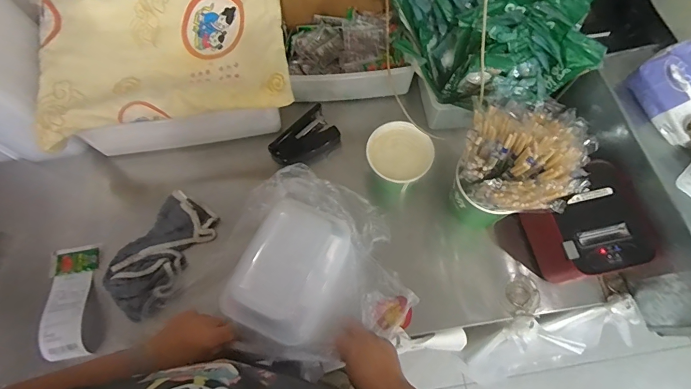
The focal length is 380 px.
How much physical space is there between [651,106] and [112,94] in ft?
2.50

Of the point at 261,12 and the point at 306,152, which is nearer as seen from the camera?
the point at 261,12

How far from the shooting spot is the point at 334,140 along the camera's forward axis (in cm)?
67.9

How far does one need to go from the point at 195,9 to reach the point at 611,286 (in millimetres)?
800

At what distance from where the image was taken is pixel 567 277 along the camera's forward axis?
0.56 metres

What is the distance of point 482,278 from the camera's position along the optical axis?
0.72 metres

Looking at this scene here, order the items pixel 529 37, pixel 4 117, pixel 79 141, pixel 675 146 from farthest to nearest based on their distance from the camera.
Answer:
1. pixel 79 141
2. pixel 4 117
3. pixel 675 146
4. pixel 529 37

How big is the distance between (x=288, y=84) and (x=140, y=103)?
0.21m

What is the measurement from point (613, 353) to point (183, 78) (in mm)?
1446

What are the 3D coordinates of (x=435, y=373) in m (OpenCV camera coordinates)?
(0.302, 0.602, 1.264)

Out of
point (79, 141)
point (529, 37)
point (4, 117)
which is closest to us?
point (529, 37)

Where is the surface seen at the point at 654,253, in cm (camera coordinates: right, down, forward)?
(41.2, 7.9, 50.1)

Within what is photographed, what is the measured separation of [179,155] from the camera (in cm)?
69.7

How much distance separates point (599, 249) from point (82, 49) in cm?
82.2

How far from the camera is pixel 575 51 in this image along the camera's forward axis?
48.7cm

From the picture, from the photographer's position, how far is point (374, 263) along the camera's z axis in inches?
22.77

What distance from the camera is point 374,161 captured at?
609 mm

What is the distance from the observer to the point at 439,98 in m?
0.63

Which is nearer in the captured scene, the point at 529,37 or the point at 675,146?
the point at 529,37

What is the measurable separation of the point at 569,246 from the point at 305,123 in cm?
45.2

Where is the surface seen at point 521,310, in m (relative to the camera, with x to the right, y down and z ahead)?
(0.272, 0.180, 0.580)

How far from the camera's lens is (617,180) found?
21.47 inches
